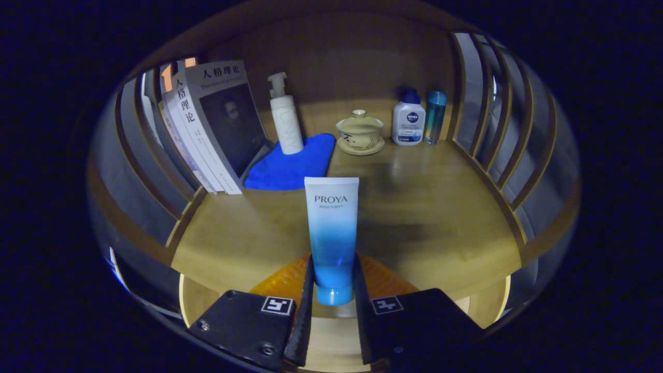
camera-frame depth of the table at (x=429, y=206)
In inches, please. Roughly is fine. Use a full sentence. Looking through the camera, the table at (x=429, y=206) is about 8 inches away.
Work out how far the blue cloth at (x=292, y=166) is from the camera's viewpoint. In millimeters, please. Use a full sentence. The estimated depth of the blue cloth at (x=292, y=166) from the camera is 258 millimeters.
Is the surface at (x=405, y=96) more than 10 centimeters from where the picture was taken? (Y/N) Y
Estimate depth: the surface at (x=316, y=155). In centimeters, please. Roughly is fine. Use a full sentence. Seen from the camera, the surface at (x=316, y=155) lies at a depth of 28 centimeters.
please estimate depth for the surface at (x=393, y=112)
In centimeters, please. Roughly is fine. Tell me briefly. The surface at (x=393, y=112) is at a depth of 27 centimeters.
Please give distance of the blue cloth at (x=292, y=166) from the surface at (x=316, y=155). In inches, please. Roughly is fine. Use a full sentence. The estimated distance from the surface at (x=316, y=155) to the blue cloth at (x=292, y=166) is 2 inches.
